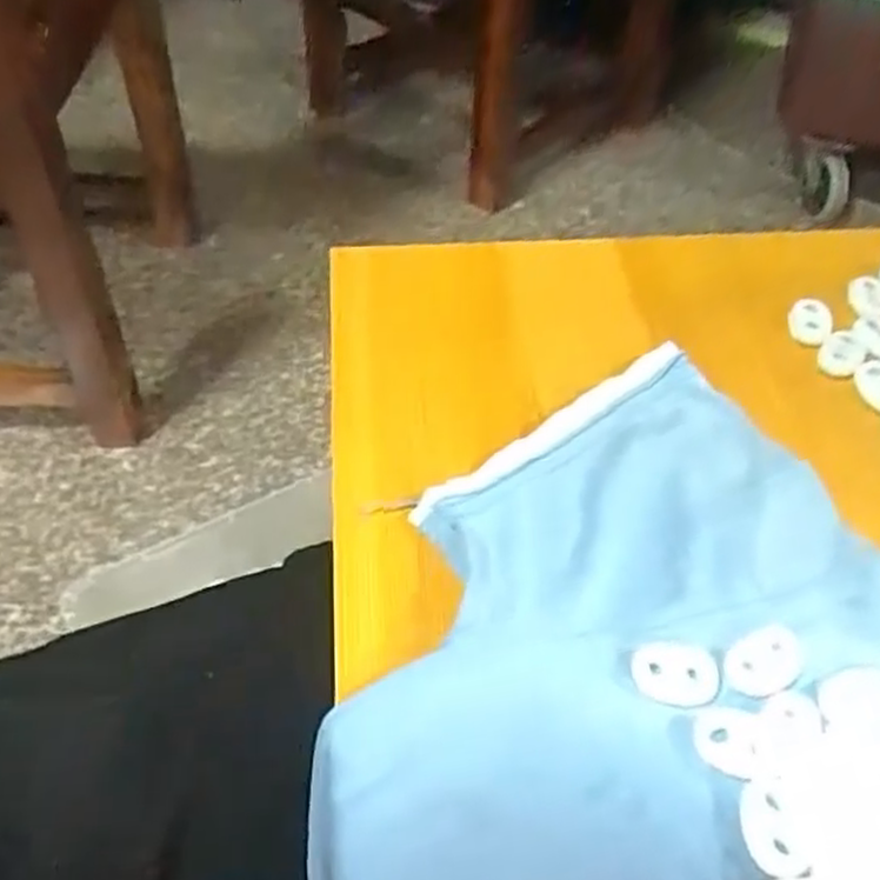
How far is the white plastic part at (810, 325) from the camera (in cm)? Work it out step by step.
Edges: (810, 297), (810, 346)
True size ≈ 1.8 cm
Apparent size = 346 − 297 = 49 px
Focal length ≈ 880 px
Depth = focal length × true size / apparent size = 880 × 1.8 / 49 = 32.3 cm
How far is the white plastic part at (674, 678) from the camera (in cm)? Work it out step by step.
Edges: (631, 674), (719, 675)
True size ≈ 2.4 cm
Apparent size = √((719 − 631)² + (675 − 674)²) = 88 px
Depth = focal length × true size / apparent size = 880 × 2.4 / 88 = 24.0 cm
